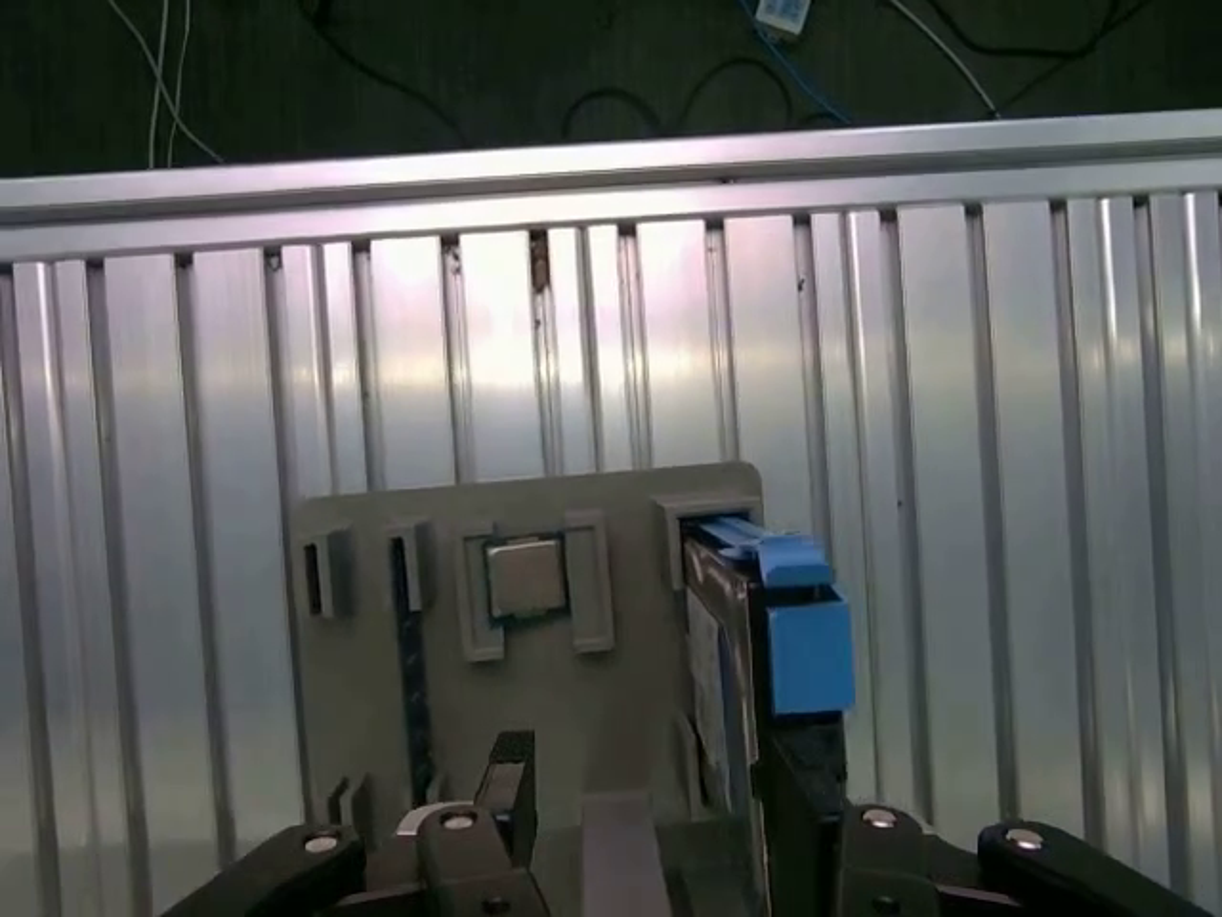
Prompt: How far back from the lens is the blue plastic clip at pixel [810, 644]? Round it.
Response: 7 inches

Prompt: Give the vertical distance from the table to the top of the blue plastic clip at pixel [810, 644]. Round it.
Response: 7 inches

